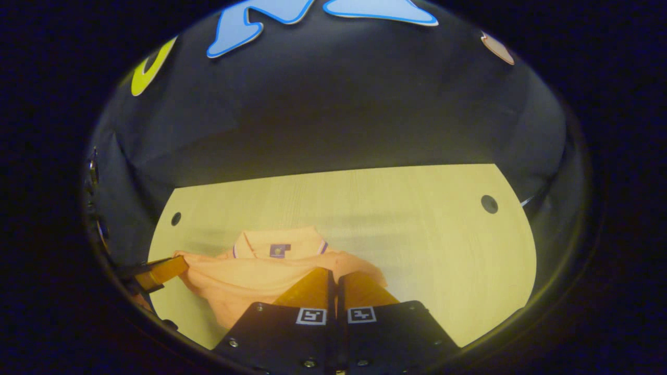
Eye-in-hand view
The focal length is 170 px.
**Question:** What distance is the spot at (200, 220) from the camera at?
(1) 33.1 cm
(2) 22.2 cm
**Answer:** 1

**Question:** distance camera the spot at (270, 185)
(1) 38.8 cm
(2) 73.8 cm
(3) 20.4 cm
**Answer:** 1

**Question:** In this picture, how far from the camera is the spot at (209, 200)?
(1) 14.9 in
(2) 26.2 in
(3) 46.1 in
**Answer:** 1

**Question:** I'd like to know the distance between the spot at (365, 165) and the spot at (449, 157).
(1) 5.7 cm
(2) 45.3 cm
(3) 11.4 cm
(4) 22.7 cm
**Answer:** 4

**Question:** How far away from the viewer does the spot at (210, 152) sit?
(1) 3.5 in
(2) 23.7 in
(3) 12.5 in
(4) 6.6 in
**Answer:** 3

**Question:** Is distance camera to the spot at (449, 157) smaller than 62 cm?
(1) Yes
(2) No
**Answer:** 1

